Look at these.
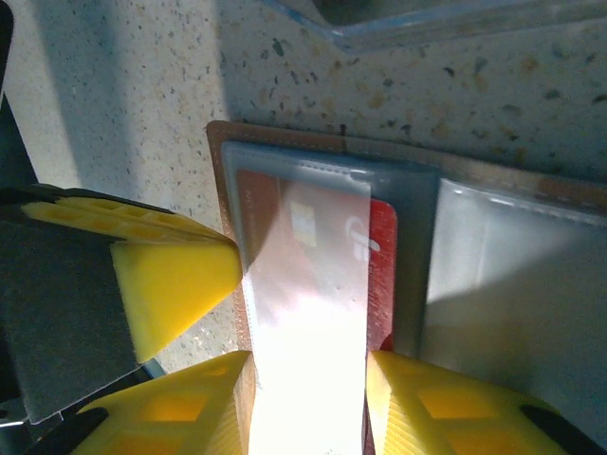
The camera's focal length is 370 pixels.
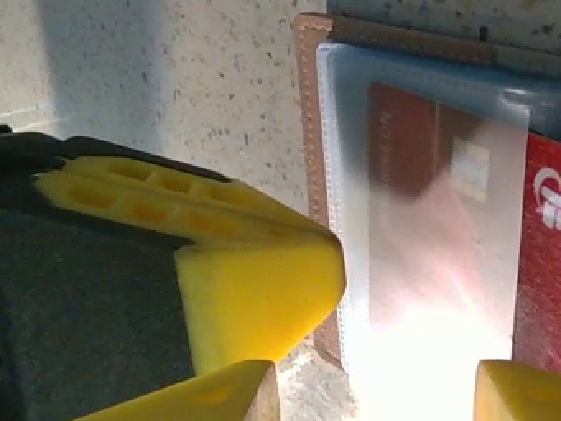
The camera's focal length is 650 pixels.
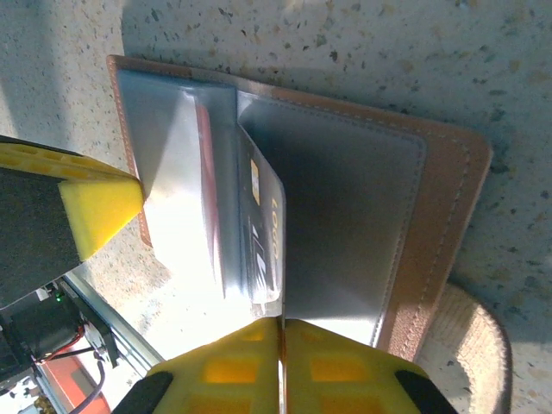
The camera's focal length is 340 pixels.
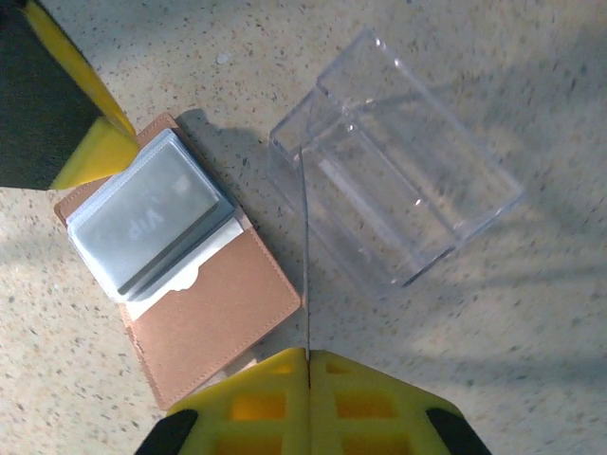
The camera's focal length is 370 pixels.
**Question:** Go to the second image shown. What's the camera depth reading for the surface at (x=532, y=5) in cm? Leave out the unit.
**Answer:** 10.5

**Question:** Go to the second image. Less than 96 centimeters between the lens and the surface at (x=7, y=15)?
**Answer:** yes

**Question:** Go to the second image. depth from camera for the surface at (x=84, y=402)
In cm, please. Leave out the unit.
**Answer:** 12.7

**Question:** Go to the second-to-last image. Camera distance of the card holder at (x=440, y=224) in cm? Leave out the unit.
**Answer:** 8.3

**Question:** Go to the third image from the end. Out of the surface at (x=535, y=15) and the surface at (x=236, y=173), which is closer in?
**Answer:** surface at (x=535, y=15)

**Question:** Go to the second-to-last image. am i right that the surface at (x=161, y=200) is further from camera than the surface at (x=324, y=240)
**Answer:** yes

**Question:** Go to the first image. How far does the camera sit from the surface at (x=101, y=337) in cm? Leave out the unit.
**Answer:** 9.9

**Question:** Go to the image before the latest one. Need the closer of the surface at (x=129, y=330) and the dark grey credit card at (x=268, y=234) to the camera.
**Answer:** dark grey credit card at (x=268, y=234)

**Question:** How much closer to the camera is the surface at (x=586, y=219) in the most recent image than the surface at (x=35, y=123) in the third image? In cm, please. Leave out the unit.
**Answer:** 7.5

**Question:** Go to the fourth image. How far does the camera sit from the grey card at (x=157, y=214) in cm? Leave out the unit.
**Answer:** 23.0

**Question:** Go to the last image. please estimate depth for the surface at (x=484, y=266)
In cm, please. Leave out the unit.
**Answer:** 21.4

